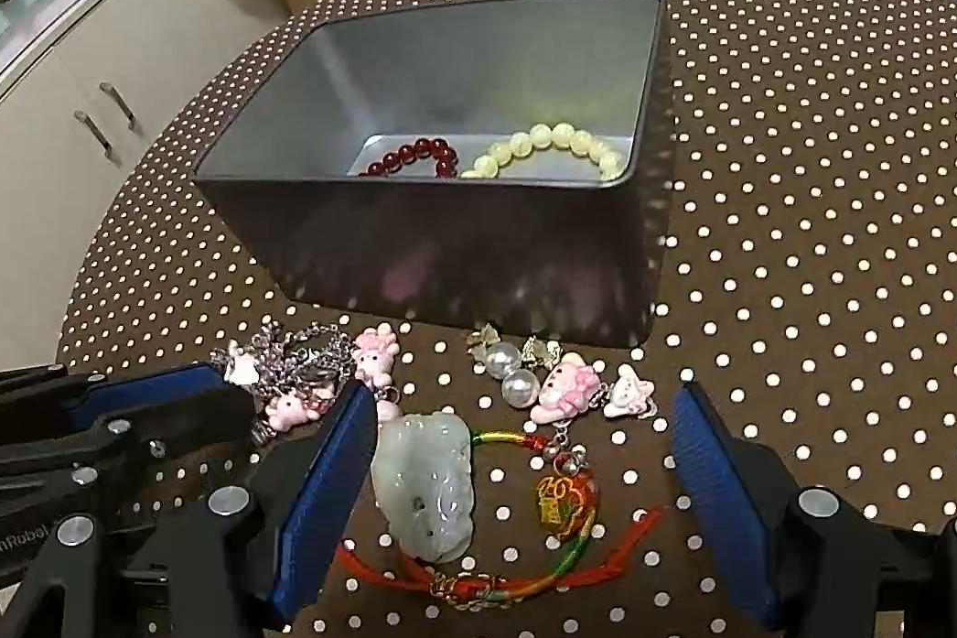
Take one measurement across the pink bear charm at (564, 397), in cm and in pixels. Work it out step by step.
True size ~ 2.0 cm
Edge pixels: (550, 423), (585, 362)
Apparent size = sqrt((585 - 550)**2 + (423 - 362)**2) = 70 px
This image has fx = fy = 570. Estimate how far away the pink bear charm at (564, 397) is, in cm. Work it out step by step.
Depth = focal length * true size / apparent size = 570 * 2.0 / 70 = 16.3 cm
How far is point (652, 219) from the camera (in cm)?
15.4
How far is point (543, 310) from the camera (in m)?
0.16
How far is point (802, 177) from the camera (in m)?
0.20
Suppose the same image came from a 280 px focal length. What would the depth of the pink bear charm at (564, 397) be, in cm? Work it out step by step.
Depth = focal length * true size / apparent size = 280 * 2.0 / 70 = 8.0 cm
